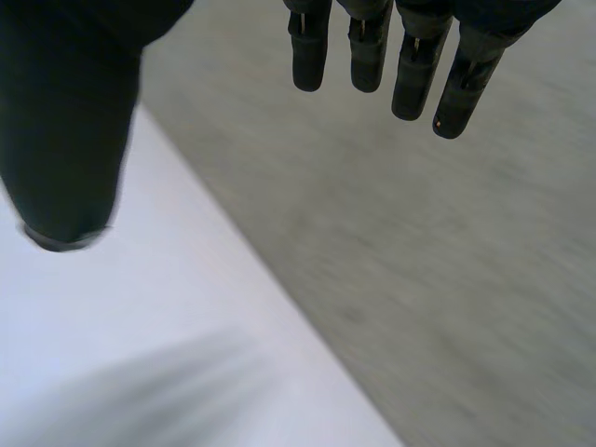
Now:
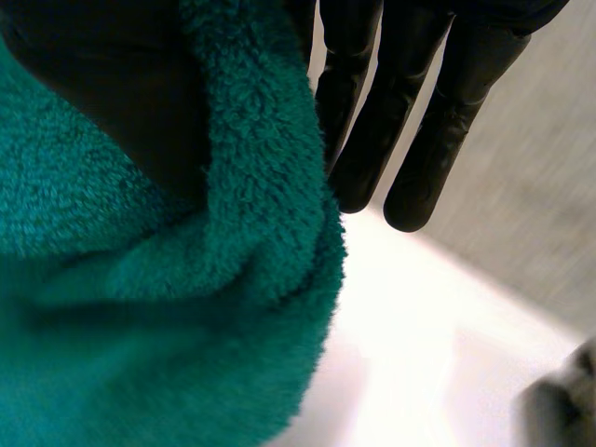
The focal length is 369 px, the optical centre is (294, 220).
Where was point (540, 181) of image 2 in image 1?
[430, 332]
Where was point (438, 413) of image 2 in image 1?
out of view
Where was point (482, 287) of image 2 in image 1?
[342, 431]
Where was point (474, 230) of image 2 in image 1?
[358, 359]
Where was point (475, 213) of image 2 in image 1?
[364, 342]
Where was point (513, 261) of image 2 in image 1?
[386, 404]
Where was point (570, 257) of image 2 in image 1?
[438, 418]
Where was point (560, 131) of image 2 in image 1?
[459, 291]
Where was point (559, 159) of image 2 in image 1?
[452, 317]
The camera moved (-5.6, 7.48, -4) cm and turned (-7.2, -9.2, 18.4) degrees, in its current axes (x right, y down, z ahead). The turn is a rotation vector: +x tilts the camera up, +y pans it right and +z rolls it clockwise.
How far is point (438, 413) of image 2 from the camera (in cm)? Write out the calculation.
Match in image 1: out of view, so can't triangulate
Estimated depth ≈ 27.8 cm
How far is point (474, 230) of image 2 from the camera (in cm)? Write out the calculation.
Match in image 1: (358, 359)
Lens distortion: small
With the camera's turn undone = (358, 359) rotated by (7.2, 9.2, -18.4) degrees = (452, 278)
Shift in y = 278 − 230 = 48 px
Pixels from centre = 278 − 220 = 58 px
Depth = (focal length × move down − pixels from centre × move ahead) ÷ shift = (369 × 7.48 − 58 × (-4)) ÷ 48 = (2760.12 − (-232)) ÷ 48 = 2992.12 ÷ 48 = 62.3 cm
